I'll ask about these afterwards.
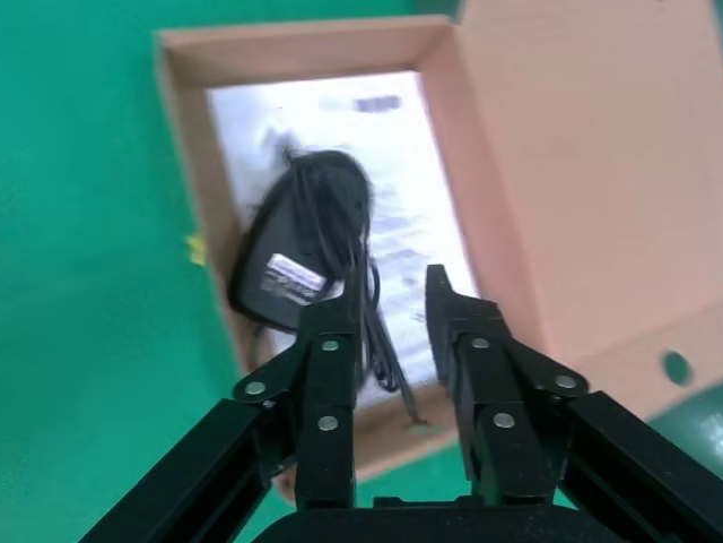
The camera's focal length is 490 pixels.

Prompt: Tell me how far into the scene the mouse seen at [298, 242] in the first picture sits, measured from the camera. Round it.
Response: around 0.27 metres

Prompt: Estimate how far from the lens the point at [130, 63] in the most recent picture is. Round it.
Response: around 0.28 metres

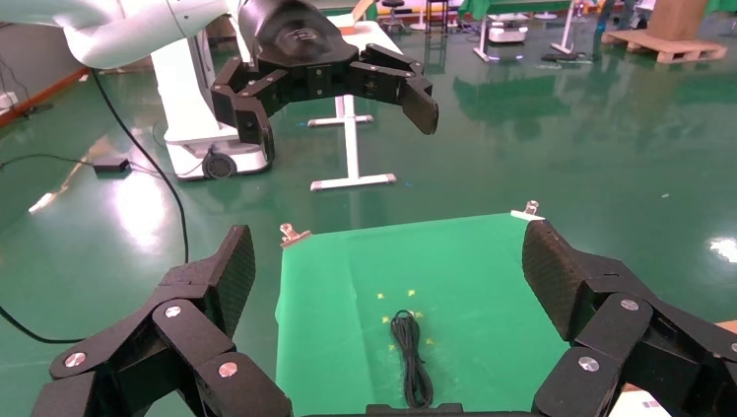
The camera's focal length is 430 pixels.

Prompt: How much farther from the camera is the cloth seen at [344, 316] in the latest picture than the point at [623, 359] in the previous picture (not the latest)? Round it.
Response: 0.43 metres

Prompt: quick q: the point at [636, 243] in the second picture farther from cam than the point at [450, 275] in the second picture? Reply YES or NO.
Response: YES

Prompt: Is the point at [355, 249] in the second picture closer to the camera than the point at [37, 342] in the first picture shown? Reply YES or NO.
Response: NO

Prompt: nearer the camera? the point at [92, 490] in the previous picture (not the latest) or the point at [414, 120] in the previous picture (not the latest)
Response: the point at [92, 490] in the previous picture (not the latest)

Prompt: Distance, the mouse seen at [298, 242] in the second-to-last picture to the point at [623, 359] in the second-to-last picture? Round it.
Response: around 0.23 metres

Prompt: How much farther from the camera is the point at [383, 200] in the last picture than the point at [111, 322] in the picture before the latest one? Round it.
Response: 1.09 metres

